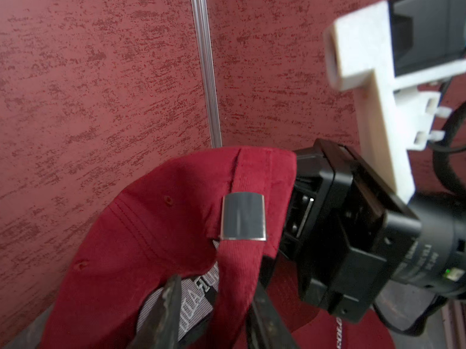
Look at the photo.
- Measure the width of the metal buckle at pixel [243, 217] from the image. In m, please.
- 0.017m.
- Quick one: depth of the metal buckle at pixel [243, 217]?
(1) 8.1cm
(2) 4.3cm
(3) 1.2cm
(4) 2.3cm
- 1
